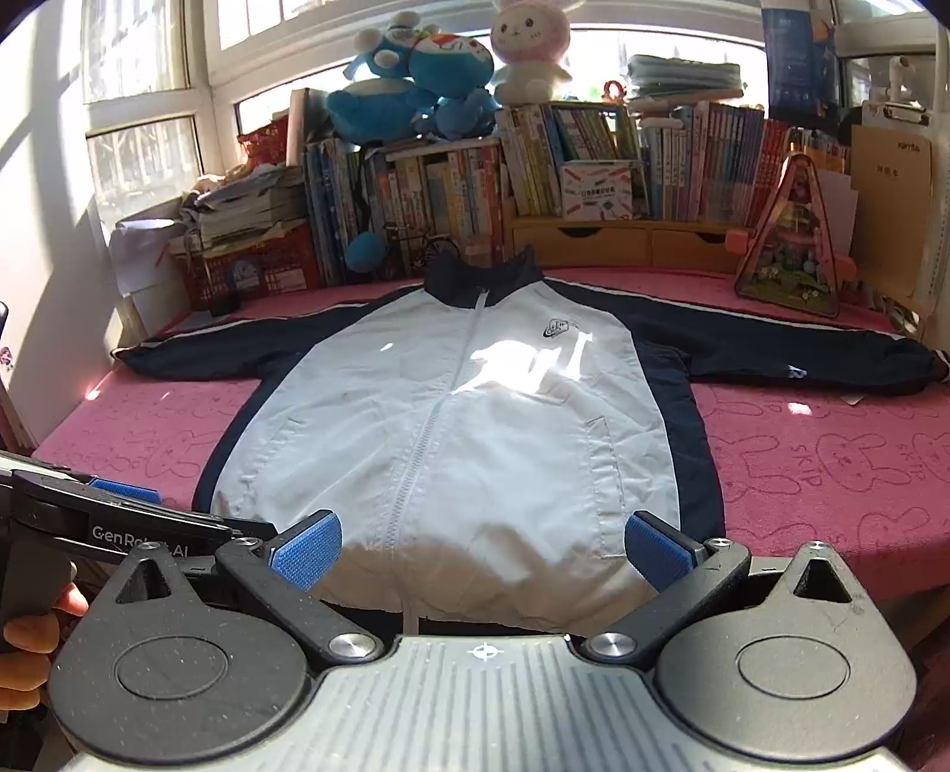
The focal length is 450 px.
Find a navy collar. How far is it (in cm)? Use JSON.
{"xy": [453, 282], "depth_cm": 63.3}
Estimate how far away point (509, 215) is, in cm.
71.5
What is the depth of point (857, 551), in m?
0.232
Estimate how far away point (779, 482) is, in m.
0.302
